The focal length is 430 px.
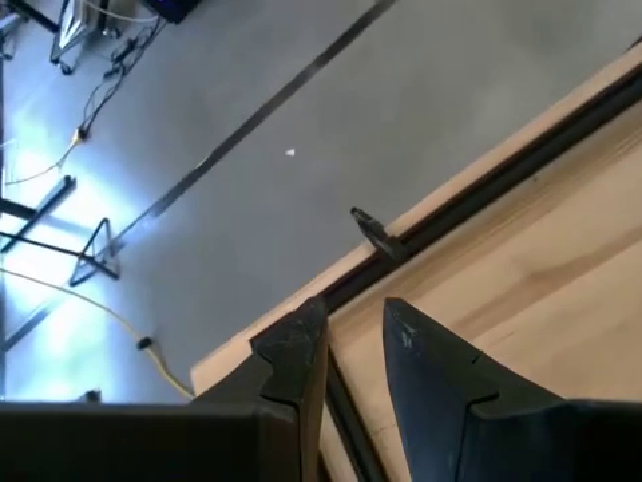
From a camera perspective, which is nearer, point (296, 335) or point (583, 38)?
point (296, 335)

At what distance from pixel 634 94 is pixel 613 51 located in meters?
1.127

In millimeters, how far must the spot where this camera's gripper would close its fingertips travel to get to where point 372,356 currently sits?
326

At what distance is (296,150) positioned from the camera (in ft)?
5.819

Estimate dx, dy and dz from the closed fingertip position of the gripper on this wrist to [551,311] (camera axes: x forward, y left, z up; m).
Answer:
(0.243, -0.179, -0.037)

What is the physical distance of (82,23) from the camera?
309.2 cm

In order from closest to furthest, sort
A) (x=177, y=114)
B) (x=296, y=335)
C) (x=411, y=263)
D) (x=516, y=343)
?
(x=296, y=335) < (x=516, y=343) < (x=411, y=263) < (x=177, y=114)

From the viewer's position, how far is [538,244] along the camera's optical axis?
37.2cm

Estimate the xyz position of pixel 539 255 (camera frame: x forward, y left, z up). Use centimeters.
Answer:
(36.9, -18.7, -1.2)

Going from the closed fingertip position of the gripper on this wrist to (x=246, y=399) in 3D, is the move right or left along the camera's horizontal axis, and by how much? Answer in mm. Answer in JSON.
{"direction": "left", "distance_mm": 20}

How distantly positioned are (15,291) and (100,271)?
2.958 feet

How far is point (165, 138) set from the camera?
7.570ft

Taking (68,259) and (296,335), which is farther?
(68,259)

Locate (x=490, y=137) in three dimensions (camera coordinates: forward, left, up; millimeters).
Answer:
(1353, -527, 323)

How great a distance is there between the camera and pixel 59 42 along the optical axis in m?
3.263

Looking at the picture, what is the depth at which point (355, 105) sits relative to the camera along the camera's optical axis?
1.680 meters

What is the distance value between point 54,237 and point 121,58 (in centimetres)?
126.2

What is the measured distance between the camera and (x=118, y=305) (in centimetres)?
209.0

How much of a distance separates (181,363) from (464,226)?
1.603m

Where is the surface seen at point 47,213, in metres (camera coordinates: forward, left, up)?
(2.764, 1.766, 0.177)

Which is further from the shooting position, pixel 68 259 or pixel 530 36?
pixel 68 259

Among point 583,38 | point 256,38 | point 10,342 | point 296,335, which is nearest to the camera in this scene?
point 296,335

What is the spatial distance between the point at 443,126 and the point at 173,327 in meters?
1.341

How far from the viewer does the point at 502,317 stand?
1.213 feet

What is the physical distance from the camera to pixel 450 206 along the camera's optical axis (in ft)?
1.350

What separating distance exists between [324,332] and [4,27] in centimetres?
546.5

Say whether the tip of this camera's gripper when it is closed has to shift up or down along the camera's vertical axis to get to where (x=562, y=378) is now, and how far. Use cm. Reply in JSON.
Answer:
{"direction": "down", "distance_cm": 8.7}
